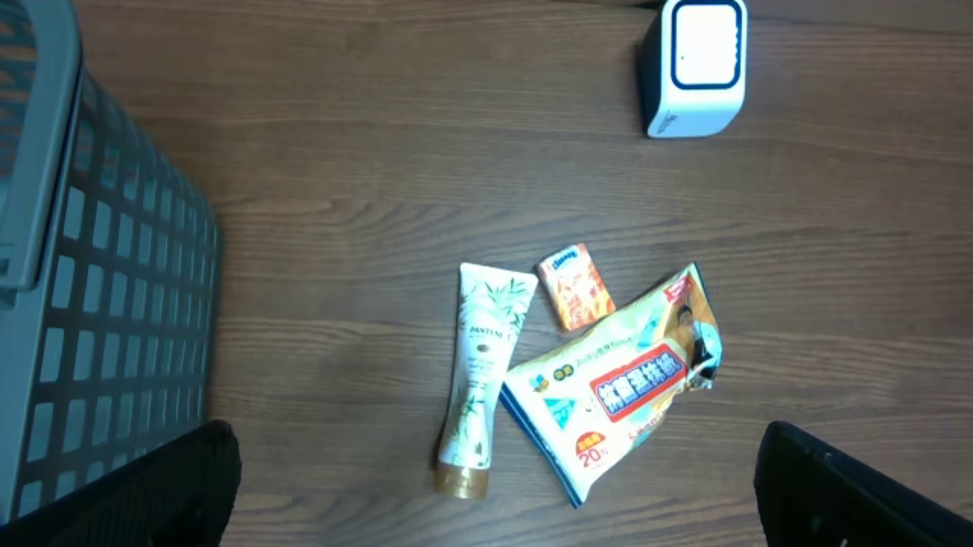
(1) Need to know how long the orange box is before moving on. Report lengths in m. Format: JSON
Solution: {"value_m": 0.077}
(2) Does a 0.07 m opening suffice to grasp the orange box across its width? Format: JSON
Solution: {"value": true}
(3) How far away does the white Pantene tube sit from the point where this was shot? Report lengths in m. Format: JSON
Solution: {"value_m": 0.481}
(4) Quick one: depth of the orange box? Report lengths in m. Format: JSON
Solution: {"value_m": 0.483}
(5) how far away is the white Pantene tube located at x=494, y=289 from the orange box located at x=569, y=274
Report lengths in m. Format: JSON
Solution: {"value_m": 0.074}
